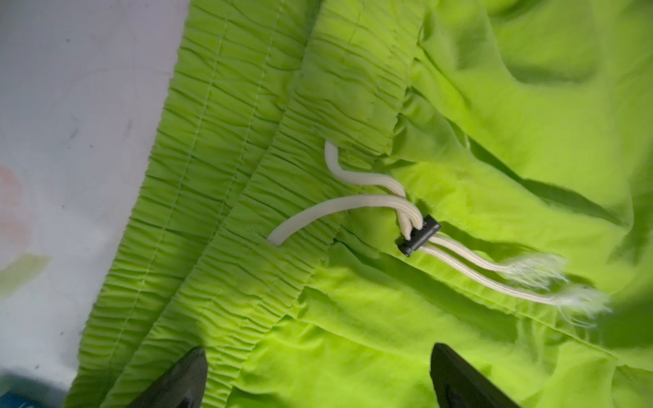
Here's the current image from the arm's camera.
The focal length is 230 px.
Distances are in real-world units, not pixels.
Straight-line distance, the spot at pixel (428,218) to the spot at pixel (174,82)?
0.127 meters
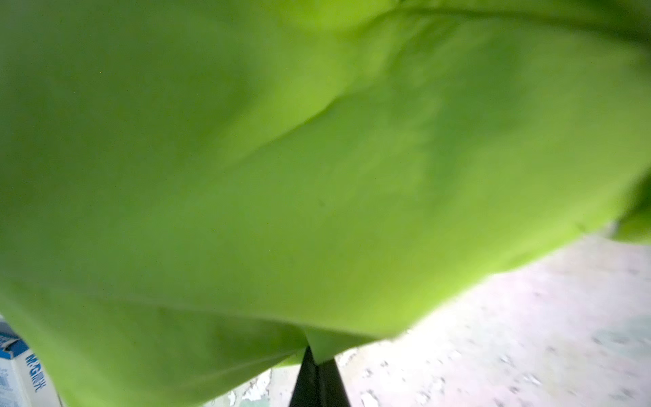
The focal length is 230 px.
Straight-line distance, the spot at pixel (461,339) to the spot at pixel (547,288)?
0.041 meters
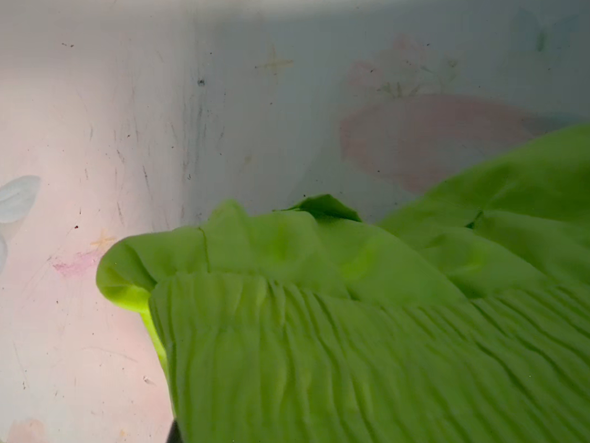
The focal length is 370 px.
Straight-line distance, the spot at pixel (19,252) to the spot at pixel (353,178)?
0.291 meters
